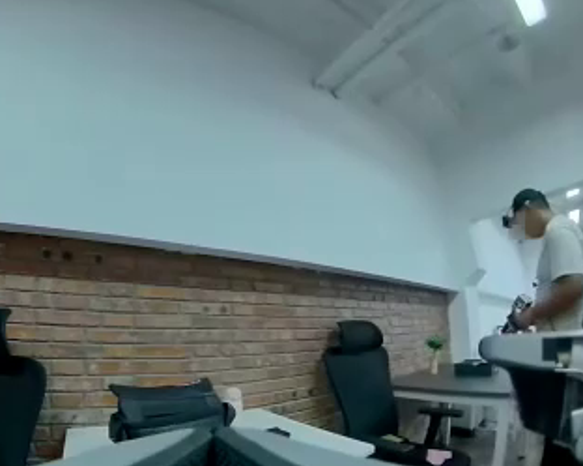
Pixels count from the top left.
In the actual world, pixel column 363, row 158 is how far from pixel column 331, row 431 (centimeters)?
183
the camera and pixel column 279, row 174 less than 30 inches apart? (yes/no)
no
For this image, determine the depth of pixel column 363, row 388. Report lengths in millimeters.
1372
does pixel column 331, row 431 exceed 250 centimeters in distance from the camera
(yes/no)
no
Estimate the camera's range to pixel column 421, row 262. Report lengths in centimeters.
227
